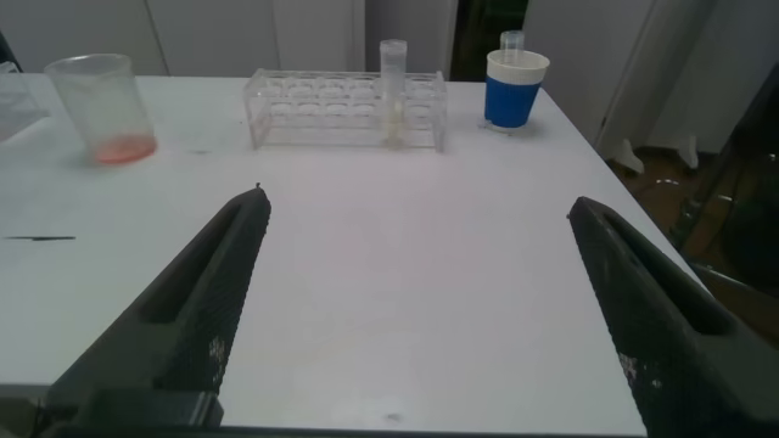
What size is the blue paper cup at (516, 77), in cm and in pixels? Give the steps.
Physical size ≈ 9.9 cm
Edge pixels: (515, 127), (518, 51)
Size in the image = √((518 − 515)² + (127 − 51)²) = 76 px
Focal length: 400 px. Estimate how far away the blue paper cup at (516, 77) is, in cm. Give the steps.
Depth = focal length × physical size / size in the image = 400 × 9.9 / 76 = 52.1 cm
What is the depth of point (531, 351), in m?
0.28
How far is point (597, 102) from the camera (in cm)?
154.3
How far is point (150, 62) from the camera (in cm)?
136.2
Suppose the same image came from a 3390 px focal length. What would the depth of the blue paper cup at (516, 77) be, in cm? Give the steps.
Depth = focal length × physical size / size in the image = 3390 × 9.9 / 76 = 441.6 cm
